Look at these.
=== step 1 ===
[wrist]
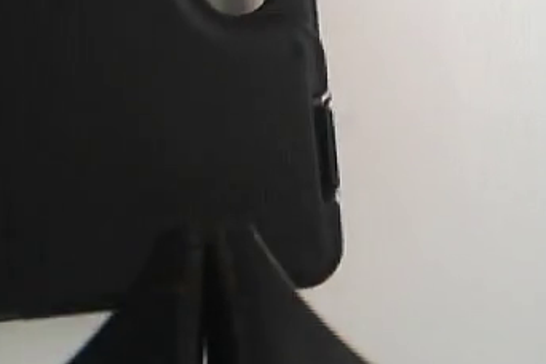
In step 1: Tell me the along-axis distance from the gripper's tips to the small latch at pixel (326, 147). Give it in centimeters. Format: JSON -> {"answer_cm": 11.4}
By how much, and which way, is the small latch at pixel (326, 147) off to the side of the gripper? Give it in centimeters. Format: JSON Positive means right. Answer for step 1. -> {"right_cm": 3.6}
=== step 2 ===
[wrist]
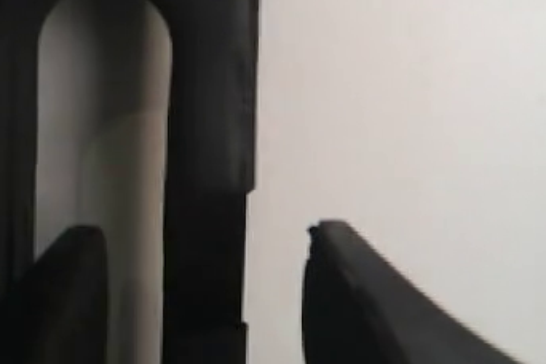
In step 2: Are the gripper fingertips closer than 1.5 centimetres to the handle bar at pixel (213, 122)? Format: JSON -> {"answer": false}
